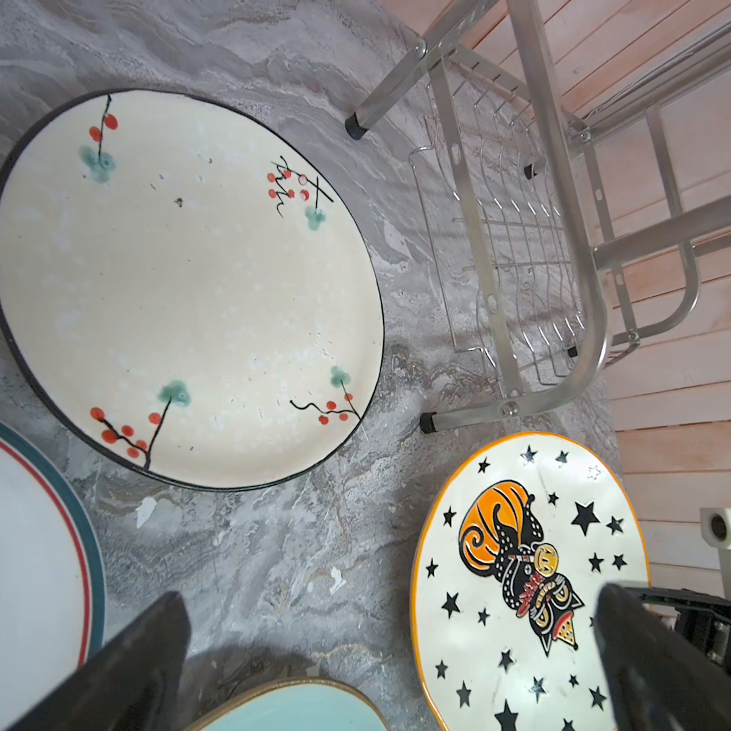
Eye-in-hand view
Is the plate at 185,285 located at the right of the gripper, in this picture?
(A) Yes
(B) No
(B)

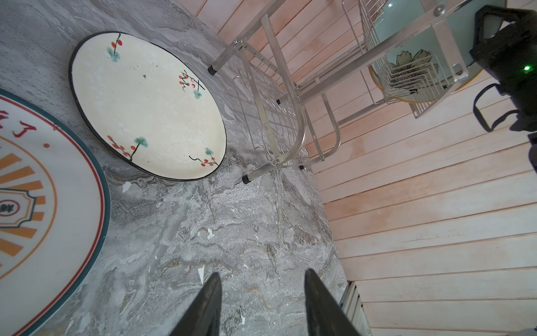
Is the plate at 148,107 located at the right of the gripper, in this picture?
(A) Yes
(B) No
(B)

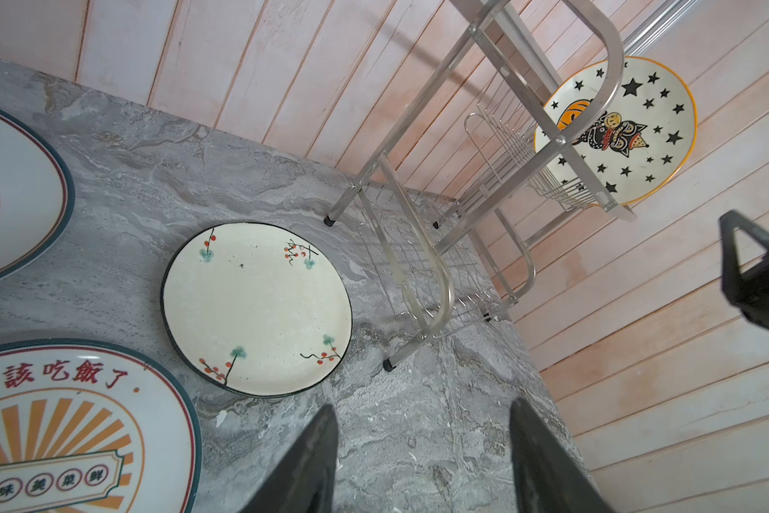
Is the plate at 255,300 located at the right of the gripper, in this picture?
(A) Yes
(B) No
(B)

